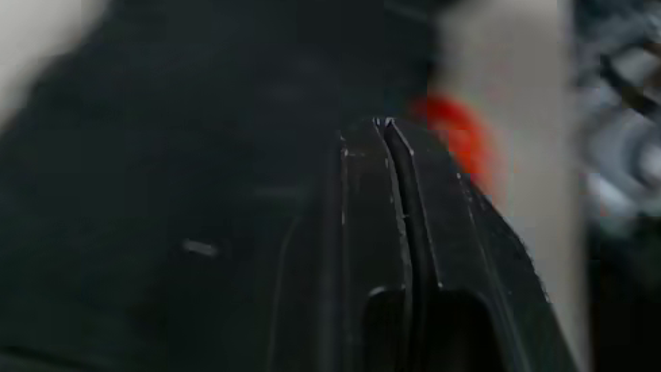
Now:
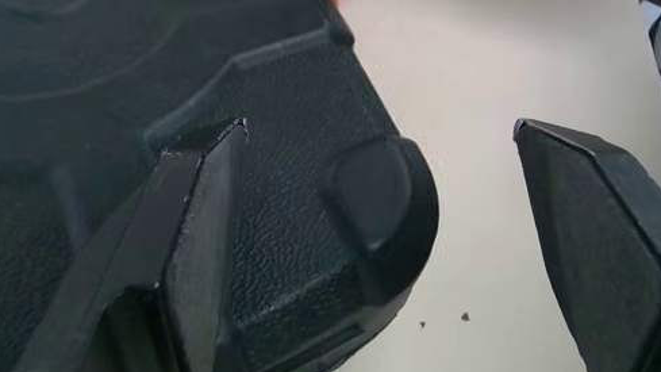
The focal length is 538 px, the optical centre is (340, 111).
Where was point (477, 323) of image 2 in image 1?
hidden
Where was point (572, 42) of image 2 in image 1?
[535, 138]
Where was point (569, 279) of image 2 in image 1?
on the gripper
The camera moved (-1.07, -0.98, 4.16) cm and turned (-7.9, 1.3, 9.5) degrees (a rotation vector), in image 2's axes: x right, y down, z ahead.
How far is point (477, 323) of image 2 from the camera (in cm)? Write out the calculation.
Same point in image 1: hidden, so can't triangulate
Depth ≈ 16.0 cm
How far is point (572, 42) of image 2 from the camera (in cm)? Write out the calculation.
Same point in image 1: (535, 138)
Lens distortion: small
Without the rotation = (535, 138) rotated by (7.9, -1.3, -9.5) degrees = (518, 32)
Disparity in x = 518 − 572 = -54 px
Pixels from centre = 518 − 340 = 178 px
Depth = (focal length × move right − pixels from centre × move ahead) / disparity = (538 × (-1.07) − 178 × 4.16) / (-54) = (-575.66 − 740.48) / (-54) = -1316.14 / (-54) = 24.4 cm
